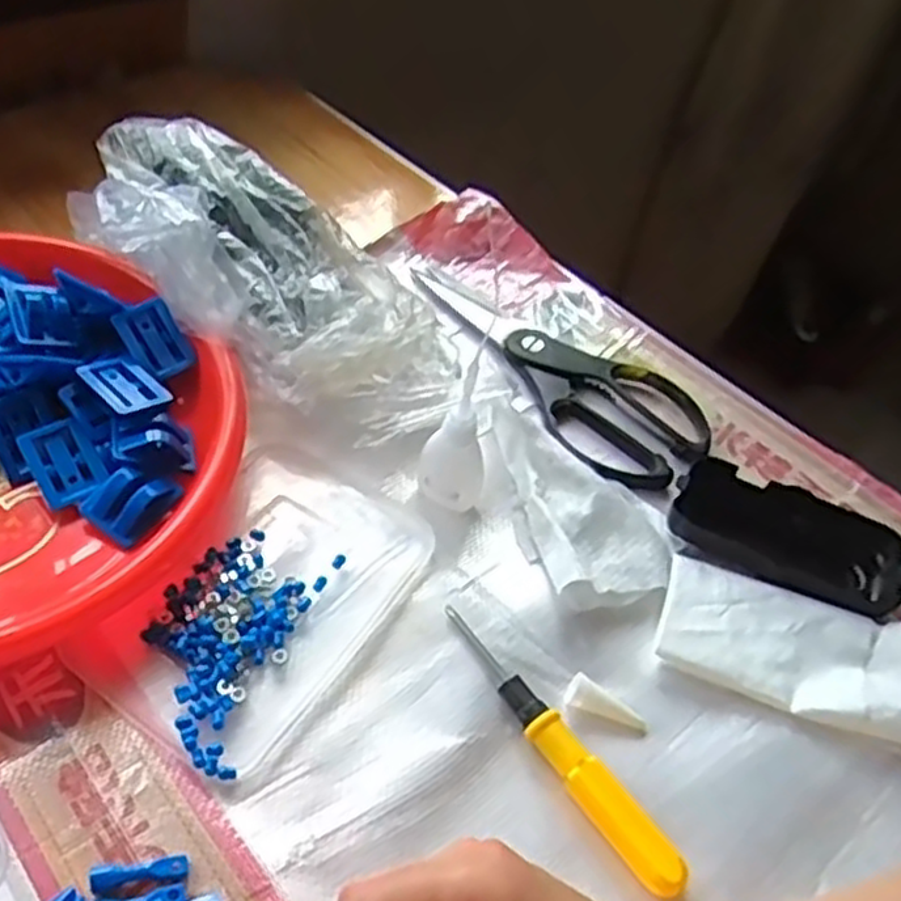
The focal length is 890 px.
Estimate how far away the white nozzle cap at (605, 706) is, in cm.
39.9
